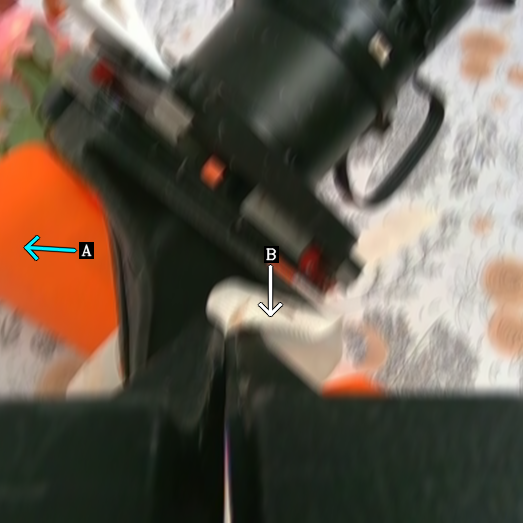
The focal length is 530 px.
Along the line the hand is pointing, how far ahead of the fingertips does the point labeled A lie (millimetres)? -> 127
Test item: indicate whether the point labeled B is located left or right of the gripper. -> right
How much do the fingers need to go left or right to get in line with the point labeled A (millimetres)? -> 127 to the left
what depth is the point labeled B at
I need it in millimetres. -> 122
